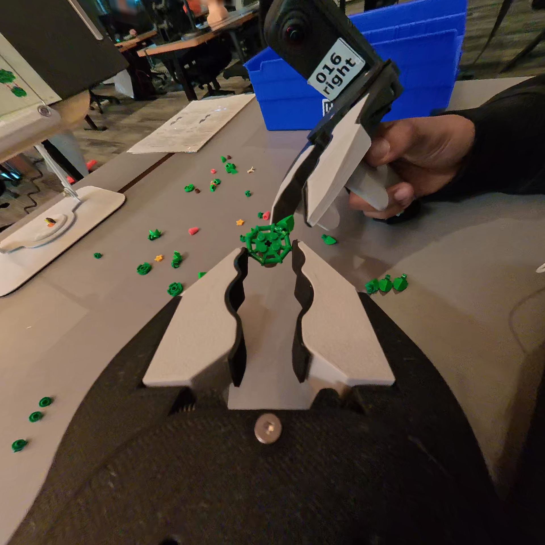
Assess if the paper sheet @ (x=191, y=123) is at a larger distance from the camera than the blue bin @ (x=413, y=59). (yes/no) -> Yes
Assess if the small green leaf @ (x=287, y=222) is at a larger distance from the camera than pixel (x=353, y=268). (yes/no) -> No
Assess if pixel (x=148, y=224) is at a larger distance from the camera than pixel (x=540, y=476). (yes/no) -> Yes
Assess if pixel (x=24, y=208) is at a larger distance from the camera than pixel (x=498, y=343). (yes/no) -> Yes
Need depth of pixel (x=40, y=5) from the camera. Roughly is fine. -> 27 cm
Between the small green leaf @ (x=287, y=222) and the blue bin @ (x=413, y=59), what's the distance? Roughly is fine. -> 30 cm
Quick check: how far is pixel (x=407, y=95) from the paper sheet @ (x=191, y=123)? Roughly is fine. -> 47 cm
